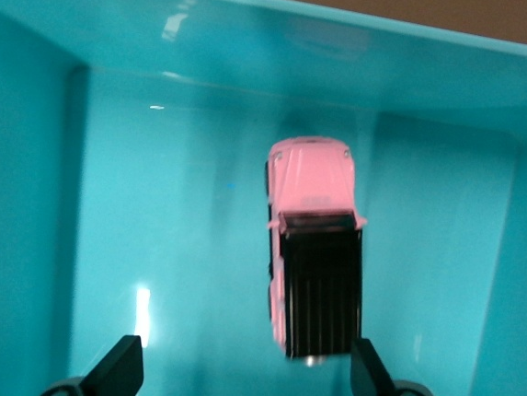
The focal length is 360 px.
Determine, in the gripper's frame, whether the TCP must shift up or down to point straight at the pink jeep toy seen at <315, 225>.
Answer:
In gripper coordinates, the vertical direction toward the pink jeep toy seen at <315, 225> is up.
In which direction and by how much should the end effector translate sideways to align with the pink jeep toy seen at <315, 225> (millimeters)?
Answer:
Maybe 33 mm to the right.
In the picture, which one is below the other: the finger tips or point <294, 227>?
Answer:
The finger tips appear below point <294, 227> in the picture.
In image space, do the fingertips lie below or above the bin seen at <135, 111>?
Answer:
The fingertips appear below the bin seen at <135, 111> in the picture.
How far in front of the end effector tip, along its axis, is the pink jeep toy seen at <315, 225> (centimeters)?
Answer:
The pink jeep toy seen at <315, 225> is 3.0 cm ahead.
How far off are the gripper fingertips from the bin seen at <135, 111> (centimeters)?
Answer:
15.4 cm from the fingertips.
